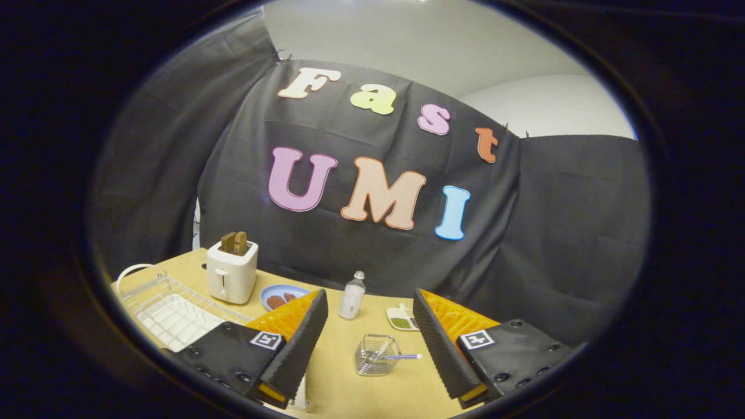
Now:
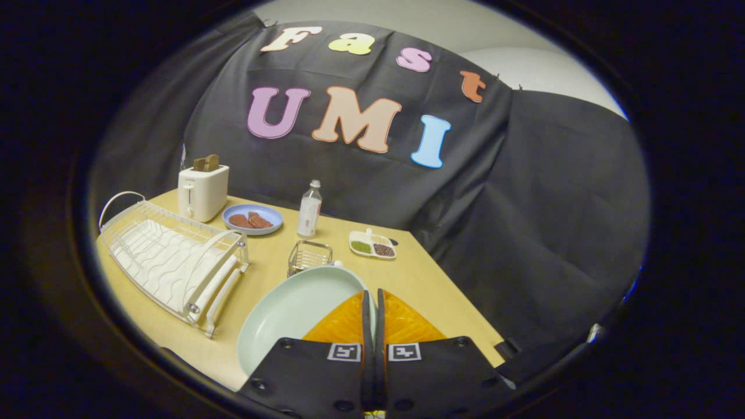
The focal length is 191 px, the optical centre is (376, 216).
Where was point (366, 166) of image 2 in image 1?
[393, 242]
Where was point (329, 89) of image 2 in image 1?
[357, 161]
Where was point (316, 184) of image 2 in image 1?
[360, 275]
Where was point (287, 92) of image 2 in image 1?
[312, 158]
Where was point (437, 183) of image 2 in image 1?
[459, 253]
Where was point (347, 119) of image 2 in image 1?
[375, 195]
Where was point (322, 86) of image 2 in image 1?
[348, 154]
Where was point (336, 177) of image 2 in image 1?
[364, 253]
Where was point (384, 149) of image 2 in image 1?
[410, 225]
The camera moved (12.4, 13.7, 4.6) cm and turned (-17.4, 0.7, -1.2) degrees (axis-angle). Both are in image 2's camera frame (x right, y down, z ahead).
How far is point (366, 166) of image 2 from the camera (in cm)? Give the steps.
Match in image 1: (393, 242)
Lens distortion: too large to triangulate
Depth by eye ≈ 86.3 cm
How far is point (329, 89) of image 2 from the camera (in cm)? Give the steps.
Match in image 1: (357, 161)
Lens distortion: too large to triangulate
Depth by eye ≈ 69.1 cm
